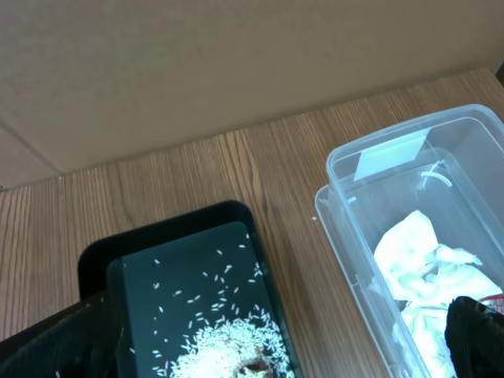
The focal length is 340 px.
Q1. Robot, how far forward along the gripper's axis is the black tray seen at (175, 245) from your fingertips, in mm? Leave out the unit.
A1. 259

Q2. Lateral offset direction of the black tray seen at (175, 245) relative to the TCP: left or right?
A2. left

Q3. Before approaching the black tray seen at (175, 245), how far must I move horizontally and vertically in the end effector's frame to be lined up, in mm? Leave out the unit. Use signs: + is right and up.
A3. (-130, -162)

